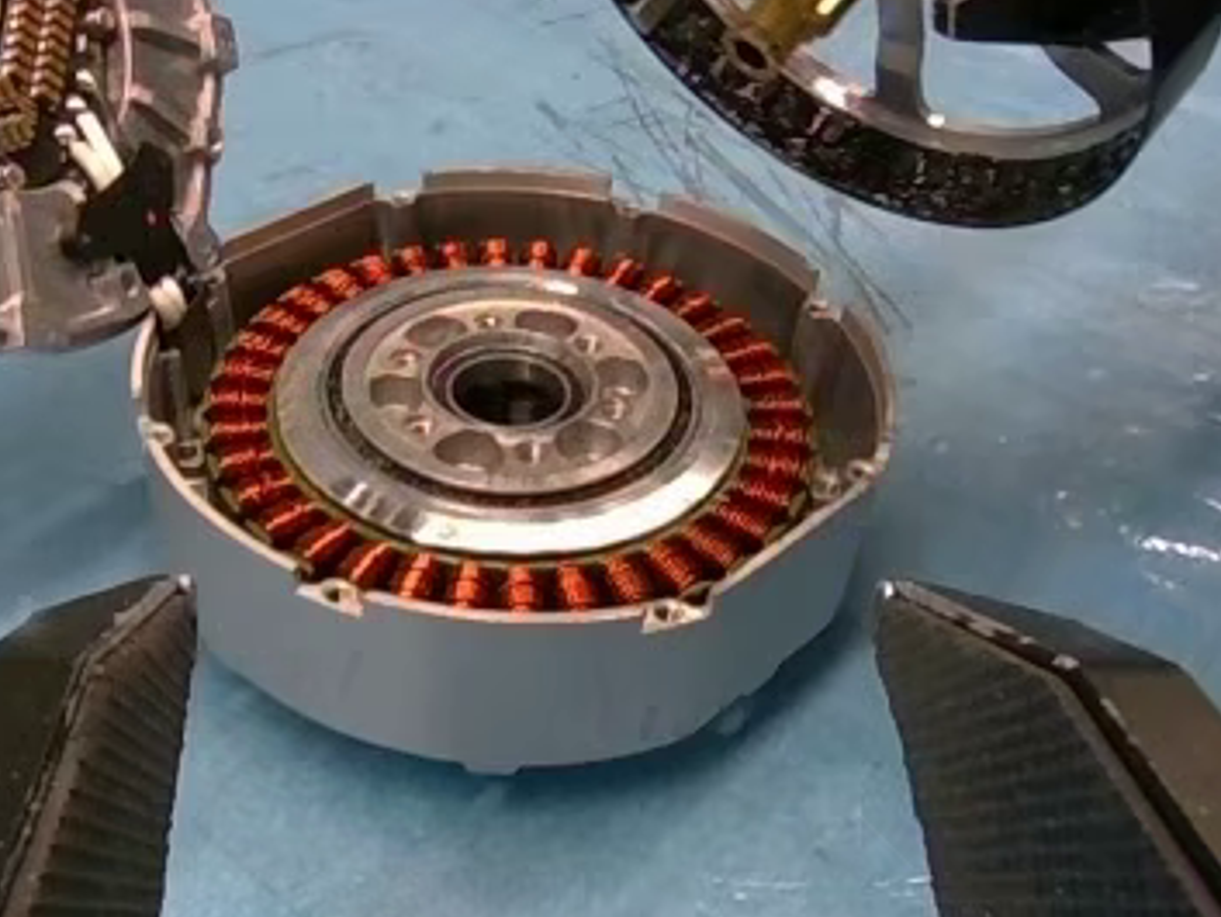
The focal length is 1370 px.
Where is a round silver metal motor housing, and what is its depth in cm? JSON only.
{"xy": [475, 690], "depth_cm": 14.4}
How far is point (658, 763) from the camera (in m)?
0.167
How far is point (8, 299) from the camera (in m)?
0.157
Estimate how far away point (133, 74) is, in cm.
18.3
